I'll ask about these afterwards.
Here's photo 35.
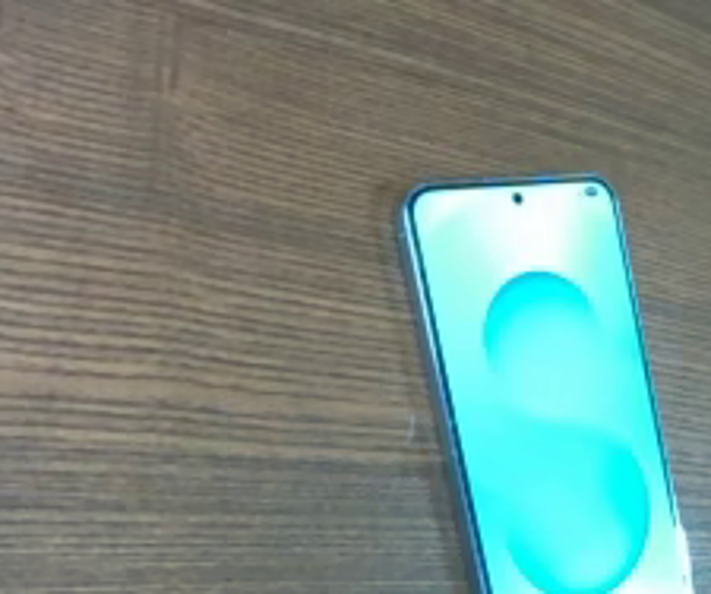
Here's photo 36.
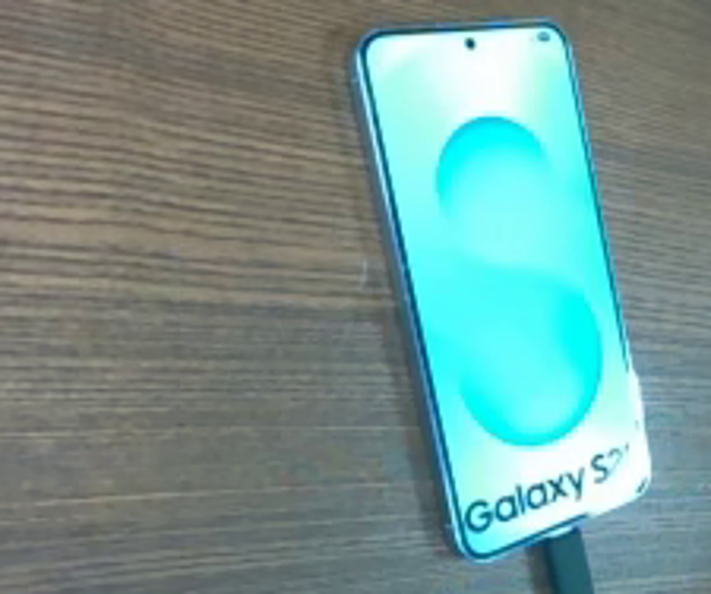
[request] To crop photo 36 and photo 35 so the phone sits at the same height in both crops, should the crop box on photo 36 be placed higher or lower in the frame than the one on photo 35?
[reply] higher
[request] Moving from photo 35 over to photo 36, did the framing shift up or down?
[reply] down
